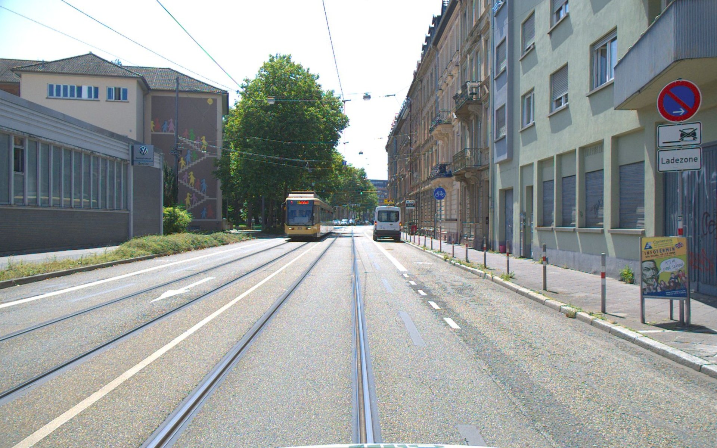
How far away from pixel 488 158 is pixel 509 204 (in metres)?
3.92

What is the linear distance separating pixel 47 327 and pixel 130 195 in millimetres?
29110

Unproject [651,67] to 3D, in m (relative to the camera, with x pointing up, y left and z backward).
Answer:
(2.74, -5.41, -11.34)

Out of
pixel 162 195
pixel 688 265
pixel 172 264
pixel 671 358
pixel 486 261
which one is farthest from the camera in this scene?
pixel 162 195

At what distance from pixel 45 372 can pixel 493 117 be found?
80.5 ft

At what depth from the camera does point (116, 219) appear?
3402 cm

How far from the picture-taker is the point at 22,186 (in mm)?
24344

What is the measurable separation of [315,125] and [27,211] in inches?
1410

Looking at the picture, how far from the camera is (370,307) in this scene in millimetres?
10715

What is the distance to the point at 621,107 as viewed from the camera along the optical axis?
554 inches

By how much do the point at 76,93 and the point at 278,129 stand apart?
18.5 m

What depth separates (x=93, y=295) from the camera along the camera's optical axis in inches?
485

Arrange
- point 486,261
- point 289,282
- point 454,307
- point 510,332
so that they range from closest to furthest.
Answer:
point 510,332
point 454,307
point 289,282
point 486,261

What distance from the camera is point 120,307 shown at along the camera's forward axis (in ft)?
34.4

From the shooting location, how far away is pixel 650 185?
1378 centimetres

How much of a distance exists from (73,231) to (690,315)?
27.0 meters

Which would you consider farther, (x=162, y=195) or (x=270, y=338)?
(x=162, y=195)

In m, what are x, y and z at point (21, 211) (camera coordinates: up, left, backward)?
(0.33, 13.72, -24.15)

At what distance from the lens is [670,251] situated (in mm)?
13266

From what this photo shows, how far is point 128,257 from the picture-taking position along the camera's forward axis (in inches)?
905

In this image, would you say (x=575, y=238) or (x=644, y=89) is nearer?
(x=644, y=89)

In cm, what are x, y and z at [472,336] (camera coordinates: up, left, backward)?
(-154, -152, -841)

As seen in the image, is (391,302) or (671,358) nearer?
(671,358)
